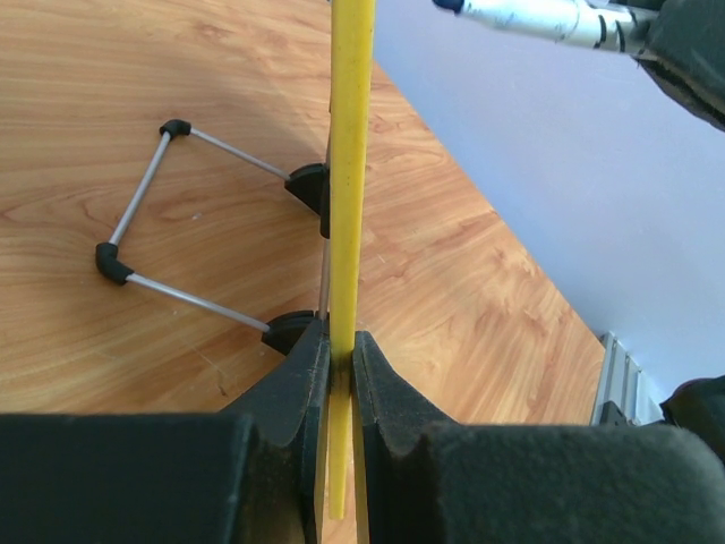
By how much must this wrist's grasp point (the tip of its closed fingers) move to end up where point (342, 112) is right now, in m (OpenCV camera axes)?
(0.003, -0.047, -0.067)

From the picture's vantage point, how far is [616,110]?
0.692 m

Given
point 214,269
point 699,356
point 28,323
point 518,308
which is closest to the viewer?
point 28,323

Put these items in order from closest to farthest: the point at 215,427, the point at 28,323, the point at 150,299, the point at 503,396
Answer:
the point at 215,427 → the point at 28,323 → the point at 150,299 → the point at 503,396

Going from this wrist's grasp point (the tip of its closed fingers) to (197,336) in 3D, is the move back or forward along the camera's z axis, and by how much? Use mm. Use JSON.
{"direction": "forward", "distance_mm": 118}

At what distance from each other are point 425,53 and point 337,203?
0.788 metres

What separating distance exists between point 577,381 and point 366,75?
584 mm

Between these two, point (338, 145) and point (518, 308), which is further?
point (518, 308)

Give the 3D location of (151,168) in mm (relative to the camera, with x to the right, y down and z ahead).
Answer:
(-138, -67, 313)

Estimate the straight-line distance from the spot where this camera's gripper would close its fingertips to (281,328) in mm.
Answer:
160

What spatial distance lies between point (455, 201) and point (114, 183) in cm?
45.8

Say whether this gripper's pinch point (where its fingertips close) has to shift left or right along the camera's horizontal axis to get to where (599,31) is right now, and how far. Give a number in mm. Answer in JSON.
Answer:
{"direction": "right", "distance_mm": 62}

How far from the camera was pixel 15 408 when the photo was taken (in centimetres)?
18.9

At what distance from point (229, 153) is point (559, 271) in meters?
0.584

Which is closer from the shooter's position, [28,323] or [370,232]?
[28,323]

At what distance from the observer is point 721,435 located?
1.396 ft

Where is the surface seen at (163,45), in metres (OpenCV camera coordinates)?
(-0.169, -0.191, 0.407)

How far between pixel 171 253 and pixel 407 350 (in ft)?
0.641

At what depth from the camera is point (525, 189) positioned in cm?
77.7

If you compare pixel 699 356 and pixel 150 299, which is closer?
pixel 150 299

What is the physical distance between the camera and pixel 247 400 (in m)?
0.086

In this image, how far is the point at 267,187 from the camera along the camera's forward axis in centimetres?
39.0

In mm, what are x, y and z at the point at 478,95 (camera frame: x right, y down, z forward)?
(181, -276, 775)

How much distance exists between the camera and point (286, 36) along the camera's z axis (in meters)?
0.595

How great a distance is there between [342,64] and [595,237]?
75.7 centimetres

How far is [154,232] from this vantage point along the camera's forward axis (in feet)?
0.945

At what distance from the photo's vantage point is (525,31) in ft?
0.369
